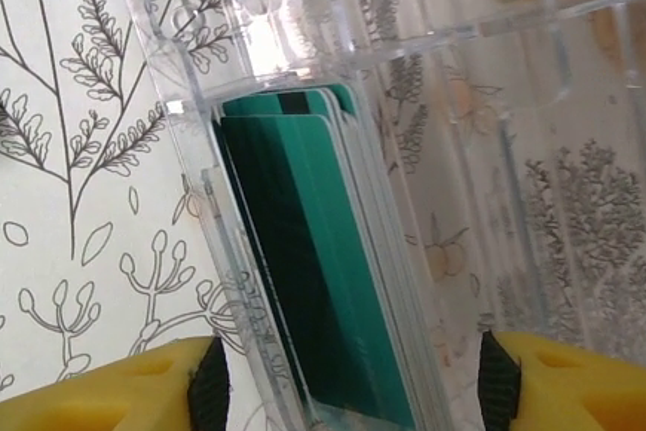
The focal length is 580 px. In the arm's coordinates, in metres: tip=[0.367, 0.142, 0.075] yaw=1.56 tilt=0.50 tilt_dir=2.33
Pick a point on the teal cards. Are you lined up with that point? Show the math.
Teal cards: at (315, 277)
Spot straight below the gripper: (289, 286)
Error right in the picture: about 0.004 m
Error up in the picture: about 0.004 m
Picture right, in the arm's axes = (cos(yaw), sin(yaw)) = (cos(1.56), sin(1.56)) = (0.011, 1.000)
Picture up, in the arm's axes = (-sin(yaw), cos(yaw)) = (-1.000, 0.011)
Move = error right * picture right + error up * picture up = 0.004 * (0.011, 1.000) + 0.004 * (-1.000, 0.011) = (-0.004, 0.004) m
Goal = tip + move = (0.367, 0.142) + (-0.004, 0.004) = (0.363, 0.146) m
Distance to move = sqrt((-0.004)^2 + 0.004^2) = 0.006 m
Lined up (within 0.02 m)? 0.006 < 0.02, so yes
